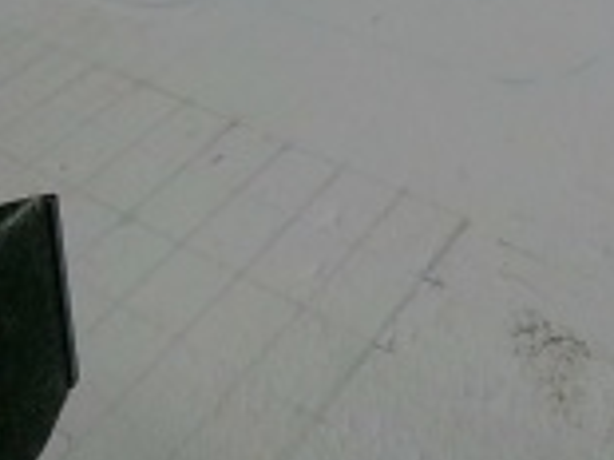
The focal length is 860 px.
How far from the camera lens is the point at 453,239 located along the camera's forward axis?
224 millimetres

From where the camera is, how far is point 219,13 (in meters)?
0.306

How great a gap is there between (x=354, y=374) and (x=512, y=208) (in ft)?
0.225

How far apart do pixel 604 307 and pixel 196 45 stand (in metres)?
0.161

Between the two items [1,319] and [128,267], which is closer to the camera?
[1,319]

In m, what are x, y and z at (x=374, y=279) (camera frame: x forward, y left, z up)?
(0.215, -0.017, -0.012)

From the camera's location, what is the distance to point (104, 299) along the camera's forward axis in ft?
0.703

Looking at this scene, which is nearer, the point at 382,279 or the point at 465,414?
the point at 465,414

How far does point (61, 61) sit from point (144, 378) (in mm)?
136

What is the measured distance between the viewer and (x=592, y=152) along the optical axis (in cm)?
24.6

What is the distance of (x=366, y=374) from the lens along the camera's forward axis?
195mm

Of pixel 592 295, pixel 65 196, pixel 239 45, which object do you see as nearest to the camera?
pixel 592 295

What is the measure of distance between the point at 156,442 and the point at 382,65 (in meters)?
0.148

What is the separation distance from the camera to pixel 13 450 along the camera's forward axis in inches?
3.39

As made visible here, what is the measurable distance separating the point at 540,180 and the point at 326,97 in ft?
0.236

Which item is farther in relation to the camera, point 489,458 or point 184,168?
point 184,168

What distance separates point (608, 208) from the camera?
0.229 m

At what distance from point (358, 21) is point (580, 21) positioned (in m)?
0.077

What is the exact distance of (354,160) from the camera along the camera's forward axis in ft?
0.810

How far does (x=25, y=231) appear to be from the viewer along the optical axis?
0.091 m

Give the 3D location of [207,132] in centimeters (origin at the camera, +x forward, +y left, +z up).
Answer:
(25.8, 2.9, 2.9)

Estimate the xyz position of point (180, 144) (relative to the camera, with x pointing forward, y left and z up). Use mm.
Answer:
(255, 37, 25)

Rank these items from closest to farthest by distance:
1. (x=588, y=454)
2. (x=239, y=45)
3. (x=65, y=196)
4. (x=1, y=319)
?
(x=1, y=319) → (x=588, y=454) → (x=65, y=196) → (x=239, y=45)
